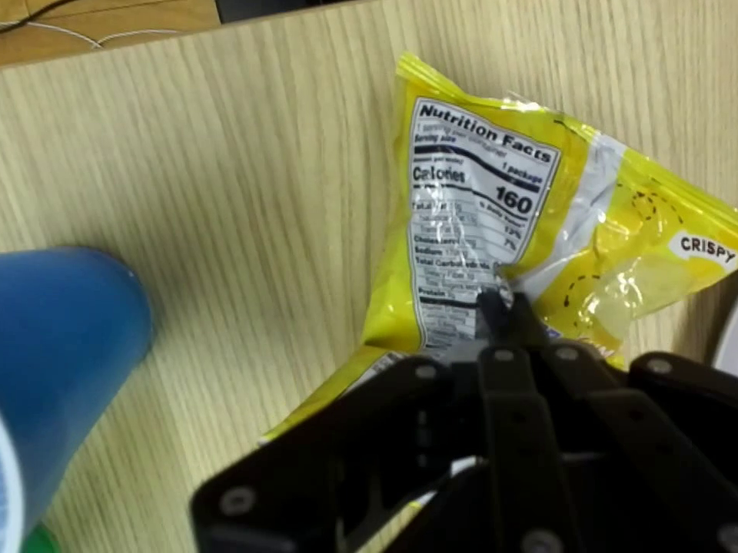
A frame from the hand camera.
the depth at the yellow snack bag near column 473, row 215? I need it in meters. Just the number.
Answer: 0.17
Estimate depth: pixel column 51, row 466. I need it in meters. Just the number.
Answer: 0.13
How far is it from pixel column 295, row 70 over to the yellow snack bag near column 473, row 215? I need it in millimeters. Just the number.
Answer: 90
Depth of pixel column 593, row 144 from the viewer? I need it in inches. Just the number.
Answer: 6
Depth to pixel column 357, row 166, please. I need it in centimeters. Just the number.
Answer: 21
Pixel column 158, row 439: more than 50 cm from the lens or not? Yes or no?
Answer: No
